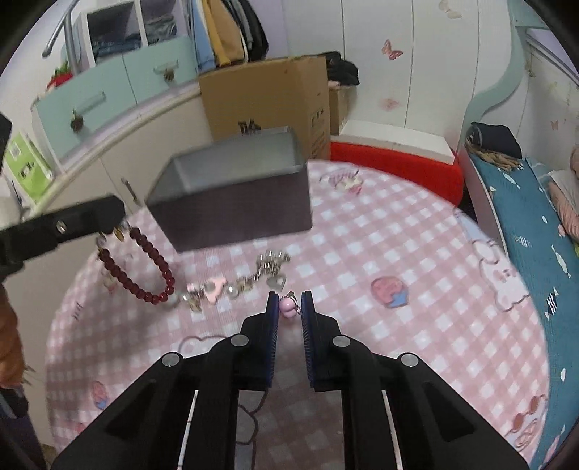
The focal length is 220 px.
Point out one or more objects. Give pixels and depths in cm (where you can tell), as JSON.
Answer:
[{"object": "small pink charm", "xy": [287, 306], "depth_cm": 14.4}, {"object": "round table", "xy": [416, 260], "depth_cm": 17.4}, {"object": "tin", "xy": [231, 203], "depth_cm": 17.5}, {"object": "dark red bead bracelet", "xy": [144, 268]}, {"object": "pink checked tablecloth", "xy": [398, 253], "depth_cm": 18.1}]

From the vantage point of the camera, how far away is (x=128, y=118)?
583 mm

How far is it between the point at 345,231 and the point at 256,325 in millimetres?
140

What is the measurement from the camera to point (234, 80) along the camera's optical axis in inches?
24.93

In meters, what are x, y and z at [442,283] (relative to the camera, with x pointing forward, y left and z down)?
(0.155, -0.128, 0.035)

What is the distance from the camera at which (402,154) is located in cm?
97.2

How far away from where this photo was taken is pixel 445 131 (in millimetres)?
1015

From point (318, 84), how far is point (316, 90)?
3.9 centimetres

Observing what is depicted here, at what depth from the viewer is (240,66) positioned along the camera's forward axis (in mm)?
614

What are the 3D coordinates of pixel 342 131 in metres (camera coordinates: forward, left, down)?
(1.096, -0.281, -0.603)

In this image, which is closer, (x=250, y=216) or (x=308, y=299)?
(x=308, y=299)

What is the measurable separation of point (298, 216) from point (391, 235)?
3.52 inches

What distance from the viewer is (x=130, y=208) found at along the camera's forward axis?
63.3cm

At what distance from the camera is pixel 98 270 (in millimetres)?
210

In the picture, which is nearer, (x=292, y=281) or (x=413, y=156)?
(x=292, y=281)

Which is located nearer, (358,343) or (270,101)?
(358,343)

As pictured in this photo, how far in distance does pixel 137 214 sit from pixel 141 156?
0.523 metres

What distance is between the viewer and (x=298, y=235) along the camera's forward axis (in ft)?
0.688
